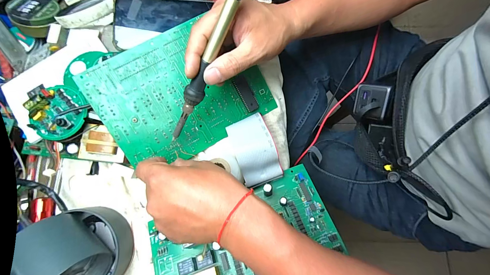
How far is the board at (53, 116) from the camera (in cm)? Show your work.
Opposite edges: (23, 105), (89, 105)
Real size ≈ 8.4 cm
Size in pixels = 89 - 23 = 66 px
Focal length ≈ 230 px
Distance = focal length * real size / size in pixels = 230 * 8.4 / 66 = 29.3 cm
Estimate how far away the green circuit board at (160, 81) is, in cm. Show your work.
Opposite edges: (113, 138), (257, 66)
Real size ≈ 21.8 cm
Size in pixels = sqrt((257 - 113)^2 + (138 - 66)^2) = 161 px
Distance = focal length * real size / size in pixels = 230 * 21.8 / 161 = 31.1 cm
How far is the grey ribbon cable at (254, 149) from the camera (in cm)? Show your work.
Opposite edges: (243, 119), (267, 182)
Real size ≈ 8.9 cm
Size in pixels = sqrt((267 - 243)^2 + (182 - 119)^2) = 67 px
Distance = focal length * real size / size in pixels = 230 * 8.9 / 67 = 30.6 cm
